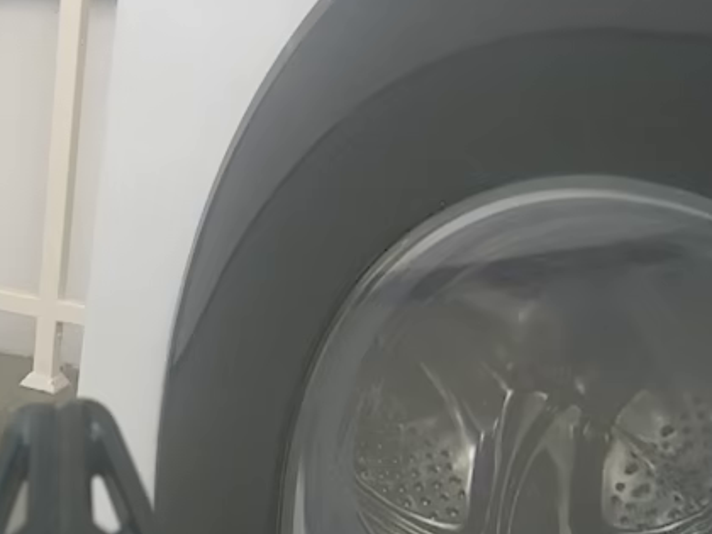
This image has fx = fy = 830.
Say how far the point at (255, 26) is from the point at (21, 87). In mm, please. Number only.
Answer:
994
Say how far the point at (189, 166) is from the point at (183, 89). In mm, please. Number only.
Answer:
39
Say how far the point at (68, 217) is from the point at (172, 5). In mm, please. Number only.
Answer:
935
Work out how far the point at (172, 5) is from the camera's viewpoint. In mm, please. Number only.
Answer:
416
How far back from the point at (183, 89) is the point at (21, 87) along the optical axis? In mm, please. Number only.
Answer:
849
The point at (68, 217) further away than the point at (189, 166)? Answer yes or no.
Answer:
yes
Depth reading at the point at (255, 26)? In mm, please. Number only.
Answer:
414
